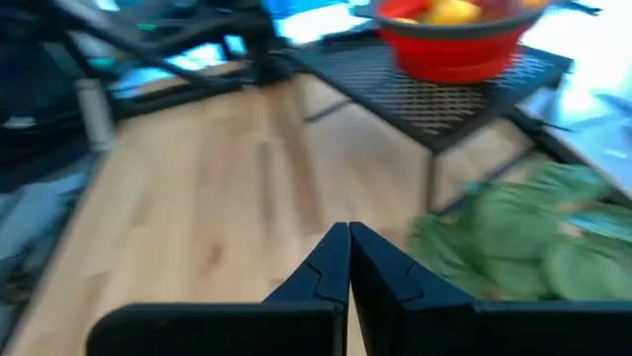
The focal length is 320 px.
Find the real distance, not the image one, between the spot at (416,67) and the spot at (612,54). 96.3 in.
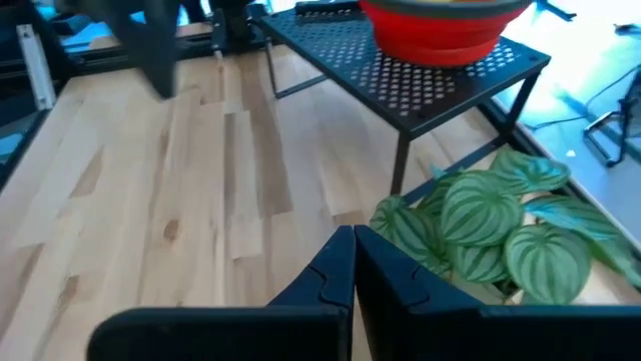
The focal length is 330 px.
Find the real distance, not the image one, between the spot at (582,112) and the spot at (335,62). 79.5 in.
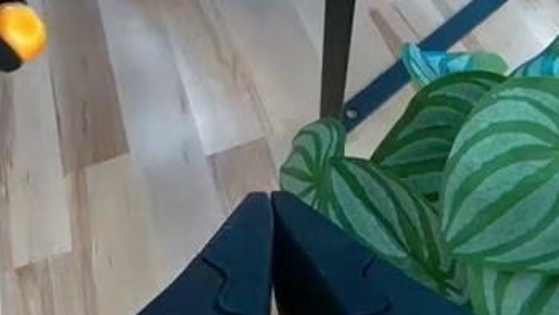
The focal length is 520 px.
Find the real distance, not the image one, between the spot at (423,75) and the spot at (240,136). 5.4 in.
